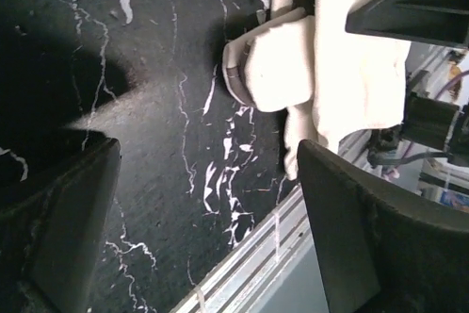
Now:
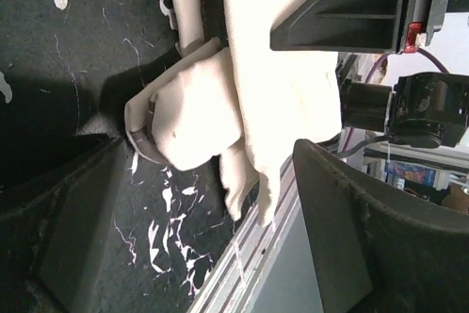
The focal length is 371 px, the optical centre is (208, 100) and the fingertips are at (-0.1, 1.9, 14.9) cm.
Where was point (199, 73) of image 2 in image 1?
[285, 31]
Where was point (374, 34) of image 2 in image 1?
[448, 28]
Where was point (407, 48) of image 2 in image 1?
out of view
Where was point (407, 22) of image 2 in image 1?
out of view
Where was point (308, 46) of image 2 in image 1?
[381, 32]
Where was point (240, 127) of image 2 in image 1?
[312, 89]
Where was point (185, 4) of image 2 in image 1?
out of view
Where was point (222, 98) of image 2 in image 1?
[301, 58]
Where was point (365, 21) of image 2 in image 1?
[441, 14]
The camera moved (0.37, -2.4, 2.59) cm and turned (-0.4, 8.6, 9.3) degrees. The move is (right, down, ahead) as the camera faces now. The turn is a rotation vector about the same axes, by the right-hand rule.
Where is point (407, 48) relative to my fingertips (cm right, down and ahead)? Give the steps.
Same point in image 1: out of view, so can't triangulate
Depth ≈ 23.7 cm
Right of the camera ≈ 12.9 cm
Down from the camera ≈ -3.4 cm
From the fingertips = (right, down, depth) - fingertips = (12.9, -3.4, 23.7) - (-0.1, 1.9, 14.9) = (13.0, -5.3, 8.8) cm
Would closing now pinch that exact spot? no
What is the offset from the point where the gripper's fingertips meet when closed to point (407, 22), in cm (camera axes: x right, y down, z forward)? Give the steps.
Same point in image 1: out of view, so can't triangulate
Depth ≈ 22.9 cm
Right of the camera = (x - centre x) · depth / focal length = (407 - 208) · 22.9 / 371 = 12.3 cm
Down from the camera = (y - centre y) · depth / focal length = (22 - 100) · 22.9 / 371 = -4.8 cm
From the fingertips = (right, down, depth) - fingertips = (12.3, -4.8, 22.9) - (-0.1, 1.9, 14.9) = (12.4, -6.7, 8.0) cm
Would closing now pinch that exact spot? no
